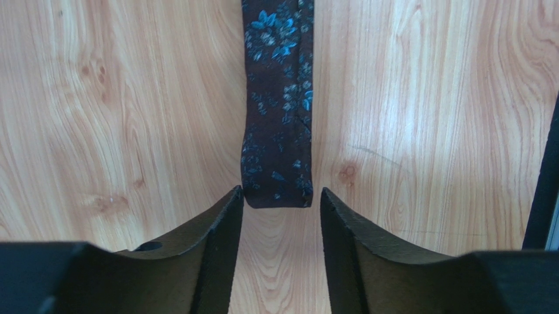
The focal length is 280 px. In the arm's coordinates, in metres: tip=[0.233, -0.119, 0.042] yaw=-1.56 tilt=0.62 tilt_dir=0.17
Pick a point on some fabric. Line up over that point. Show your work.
Fabric: at (278, 21)
Going straight down, the gripper lands at: (282, 195)
Error right in the picture ≈ -0.004 m
Error up in the picture ≈ 0.087 m
Picture right, in the arm's axes = (cos(yaw), sin(yaw)) = (cos(-1.56), sin(-1.56)) = (0.011, -1.000)
Picture up, in the arm's axes = (-sin(yaw), cos(yaw)) = (1.000, 0.011)
Move = error right × picture right + error up × picture up = -0.004 × (0.011, -1.000) + 0.087 × (1.000, 0.011) = (0.087, 0.005) m
Target = tip + move = (0.233, -0.119) + (0.087, 0.005) = (0.320, -0.114) m
Distance to move = √(0.087² + 0.005²) = 0.087 m
Lined up already (within 0.02 m)? 0.087 ≥ 0.02, so no
